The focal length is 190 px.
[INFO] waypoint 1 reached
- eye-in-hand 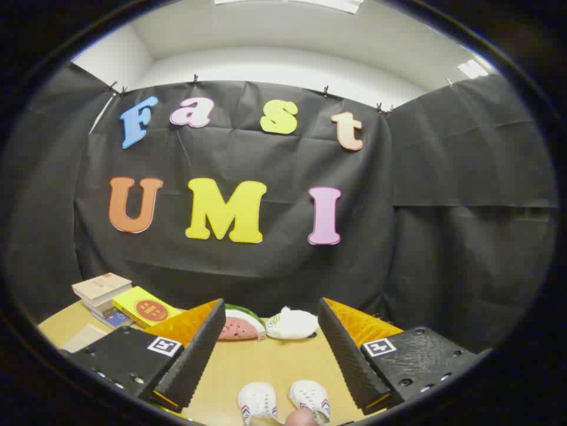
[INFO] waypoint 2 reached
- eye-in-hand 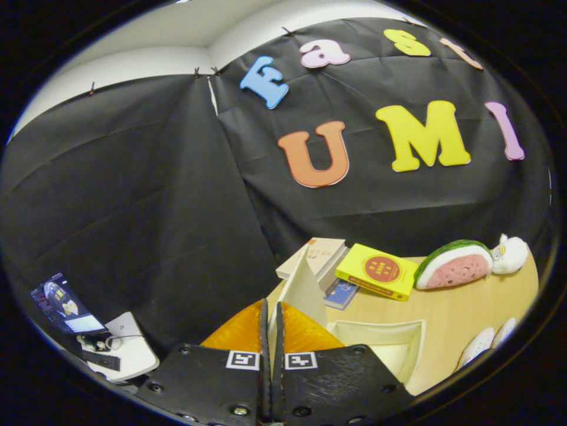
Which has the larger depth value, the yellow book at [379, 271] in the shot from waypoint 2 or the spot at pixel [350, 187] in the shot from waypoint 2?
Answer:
spot at pixel [350, 187] in the shot from waypoint 2
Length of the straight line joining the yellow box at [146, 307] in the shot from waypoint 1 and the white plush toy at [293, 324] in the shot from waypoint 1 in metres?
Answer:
0.538
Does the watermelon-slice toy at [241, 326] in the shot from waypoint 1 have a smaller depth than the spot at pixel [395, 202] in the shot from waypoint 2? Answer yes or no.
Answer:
Yes.
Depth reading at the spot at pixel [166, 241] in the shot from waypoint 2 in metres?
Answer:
0.755
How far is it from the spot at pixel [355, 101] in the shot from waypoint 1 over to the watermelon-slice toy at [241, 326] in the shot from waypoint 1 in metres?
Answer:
1.482
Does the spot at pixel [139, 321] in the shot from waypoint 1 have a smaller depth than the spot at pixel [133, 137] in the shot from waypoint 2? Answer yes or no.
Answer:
Yes.
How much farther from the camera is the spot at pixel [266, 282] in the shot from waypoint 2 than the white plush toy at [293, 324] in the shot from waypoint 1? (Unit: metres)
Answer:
0.577
